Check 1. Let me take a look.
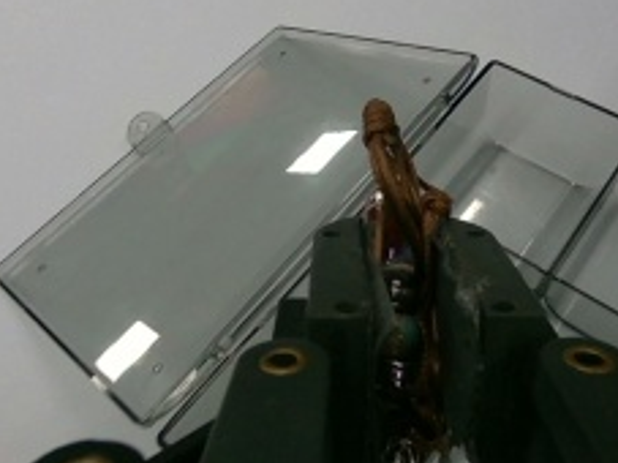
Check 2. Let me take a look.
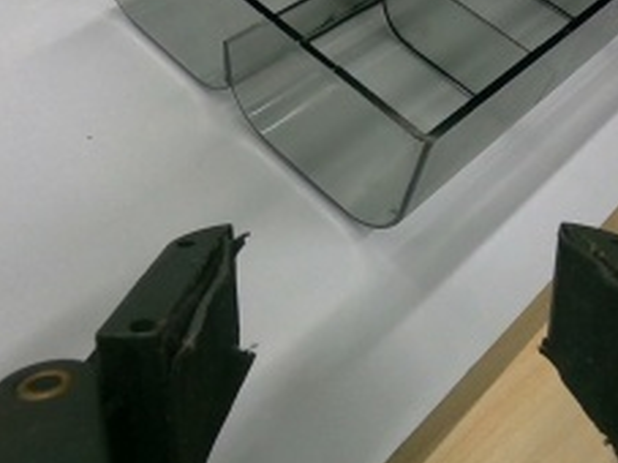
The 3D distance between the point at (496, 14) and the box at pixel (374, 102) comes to eleven centimetres.
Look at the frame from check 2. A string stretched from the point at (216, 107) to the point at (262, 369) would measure eight centimetres.
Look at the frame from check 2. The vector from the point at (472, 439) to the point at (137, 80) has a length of fourteen centimetres.
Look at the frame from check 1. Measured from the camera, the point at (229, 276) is twenty-four centimetres away.
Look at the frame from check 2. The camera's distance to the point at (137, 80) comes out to seventeen centimetres.
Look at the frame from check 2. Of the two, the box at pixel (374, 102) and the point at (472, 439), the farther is the point at (472, 439).
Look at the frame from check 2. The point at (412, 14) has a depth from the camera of nineteen centimetres.
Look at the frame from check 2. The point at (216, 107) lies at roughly seventeen centimetres from the camera.
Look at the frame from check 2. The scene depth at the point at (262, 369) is thirteen centimetres.
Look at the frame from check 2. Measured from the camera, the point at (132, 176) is sixteen centimetres away.
